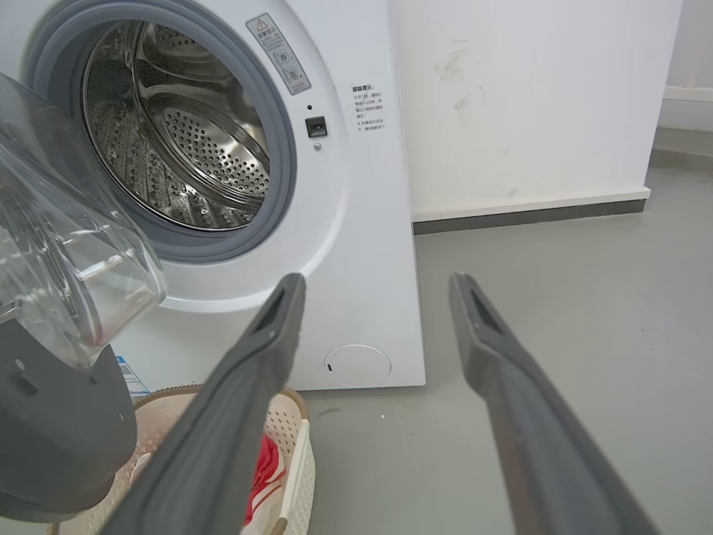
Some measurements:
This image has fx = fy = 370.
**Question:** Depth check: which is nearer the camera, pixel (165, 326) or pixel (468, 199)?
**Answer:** pixel (165, 326)

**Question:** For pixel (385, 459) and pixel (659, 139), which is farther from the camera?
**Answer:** pixel (659, 139)

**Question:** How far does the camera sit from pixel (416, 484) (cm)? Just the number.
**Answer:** 54.9

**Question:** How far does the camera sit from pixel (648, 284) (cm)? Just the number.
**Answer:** 79.2

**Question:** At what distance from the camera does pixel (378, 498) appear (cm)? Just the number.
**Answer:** 54.4

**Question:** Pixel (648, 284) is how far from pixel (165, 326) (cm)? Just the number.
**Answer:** 99.2

